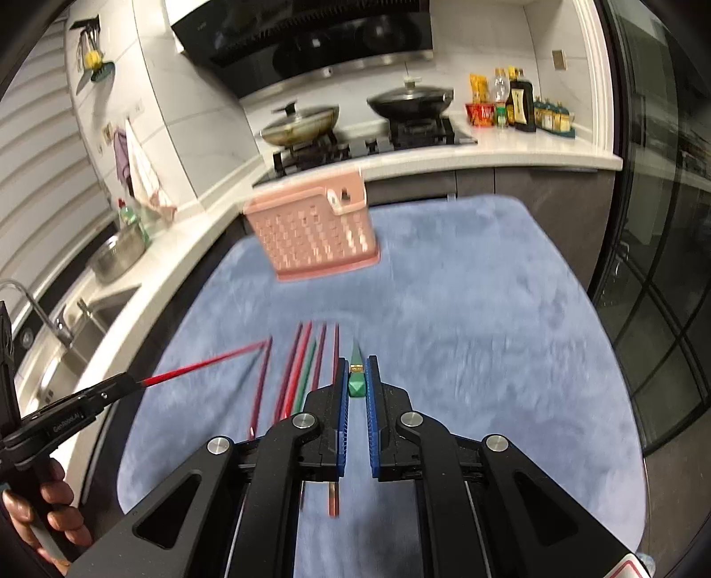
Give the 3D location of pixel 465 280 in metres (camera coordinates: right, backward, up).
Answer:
(0.153, -0.369, 0.027)

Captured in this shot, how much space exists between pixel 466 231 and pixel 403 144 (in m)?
0.499

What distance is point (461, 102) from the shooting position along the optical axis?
3.114 feet

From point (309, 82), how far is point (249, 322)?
1144 millimetres

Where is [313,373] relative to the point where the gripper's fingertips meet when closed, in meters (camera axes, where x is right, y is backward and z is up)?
(-0.055, -0.192, -0.053)

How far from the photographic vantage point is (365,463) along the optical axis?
0.229 metres

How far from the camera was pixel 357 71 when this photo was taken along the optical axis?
90.4cm

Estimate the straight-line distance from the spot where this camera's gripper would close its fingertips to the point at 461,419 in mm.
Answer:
167

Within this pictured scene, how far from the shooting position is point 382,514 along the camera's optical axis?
18.8 centimetres

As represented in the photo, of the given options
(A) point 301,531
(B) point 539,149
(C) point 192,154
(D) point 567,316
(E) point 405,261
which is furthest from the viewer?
(C) point 192,154

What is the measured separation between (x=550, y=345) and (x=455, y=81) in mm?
1218

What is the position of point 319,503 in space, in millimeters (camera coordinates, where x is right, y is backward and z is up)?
(-36, -207, -193)

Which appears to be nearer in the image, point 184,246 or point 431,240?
point 431,240

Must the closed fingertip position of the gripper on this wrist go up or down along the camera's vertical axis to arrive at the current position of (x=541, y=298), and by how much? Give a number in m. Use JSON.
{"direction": "up", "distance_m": 0.038}

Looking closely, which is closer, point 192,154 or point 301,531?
point 301,531

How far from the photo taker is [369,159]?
0.736 m

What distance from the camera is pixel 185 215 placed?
80.9 cm

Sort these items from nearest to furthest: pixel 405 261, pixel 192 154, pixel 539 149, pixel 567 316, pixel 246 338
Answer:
pixel 567 316 → pixel 246 338 → pixel 405 261 → pixel 539 149 → pixel 192 154

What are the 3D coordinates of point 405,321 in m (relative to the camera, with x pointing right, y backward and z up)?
(0.061, -0.345, -0.028)

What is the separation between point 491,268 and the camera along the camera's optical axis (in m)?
0.372

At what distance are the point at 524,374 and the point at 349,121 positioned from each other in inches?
48.94

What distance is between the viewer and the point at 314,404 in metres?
0.088

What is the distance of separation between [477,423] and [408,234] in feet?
1.142

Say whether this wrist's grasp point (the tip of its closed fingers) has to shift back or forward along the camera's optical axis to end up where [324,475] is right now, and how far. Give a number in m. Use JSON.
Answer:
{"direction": "back", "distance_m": 0.067}

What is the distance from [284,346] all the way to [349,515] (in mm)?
234

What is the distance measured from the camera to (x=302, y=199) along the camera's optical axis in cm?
36.5

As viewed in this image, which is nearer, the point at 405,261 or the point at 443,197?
the point at 405,261
